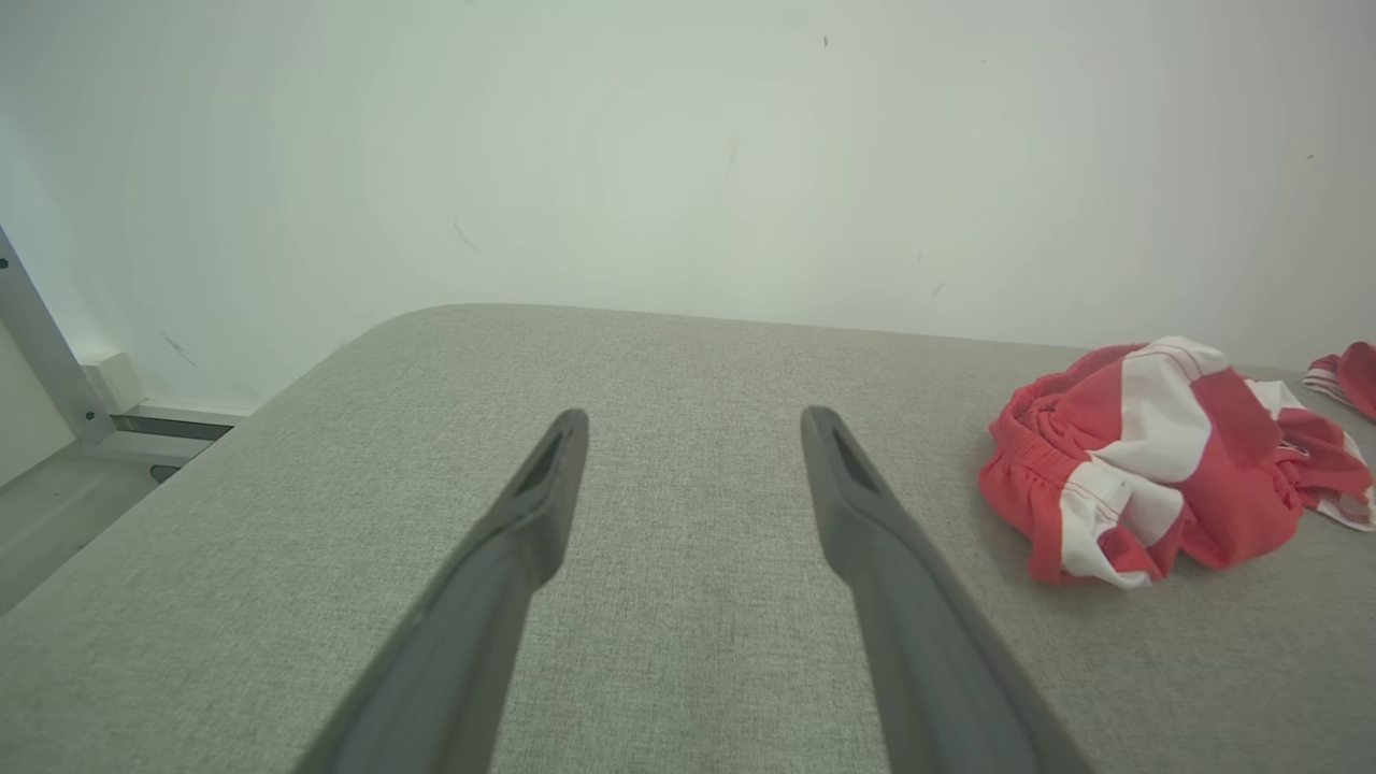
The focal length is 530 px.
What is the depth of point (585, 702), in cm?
19.7
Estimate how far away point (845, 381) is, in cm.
38.3
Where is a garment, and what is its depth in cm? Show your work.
Pixel: (1167, 458)
Edge pixels: (1144, 345), (1193, 557)
Apparent span = √((1193 − 1144)² + (557 − 345)²) = 218 px
Actual span ≈ 10.2 cm
Distance = focal length × actual span ÷ apparent span = 530 × 10.2 ÷ 218 = 24.8 cm
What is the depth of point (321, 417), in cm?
33.9
